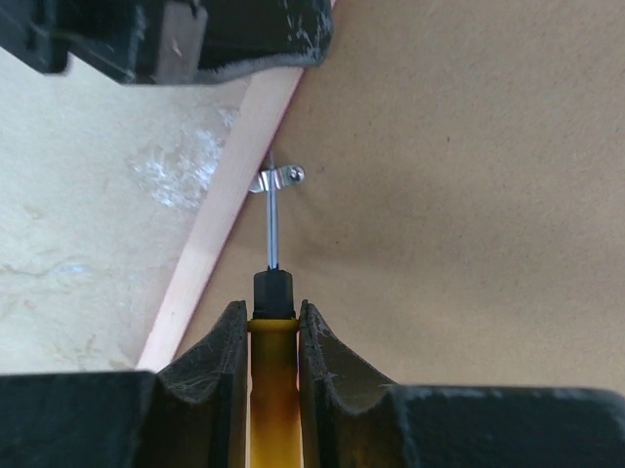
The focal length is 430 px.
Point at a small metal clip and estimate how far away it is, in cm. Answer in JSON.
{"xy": [286, 175], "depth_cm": 16.0}
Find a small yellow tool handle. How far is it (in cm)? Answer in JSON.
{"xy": [274, 395], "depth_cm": 12.0}
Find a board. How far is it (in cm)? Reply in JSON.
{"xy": [36, 175], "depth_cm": 19.0}
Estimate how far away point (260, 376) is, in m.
0.121
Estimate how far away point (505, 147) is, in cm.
14.4
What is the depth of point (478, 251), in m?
0.162
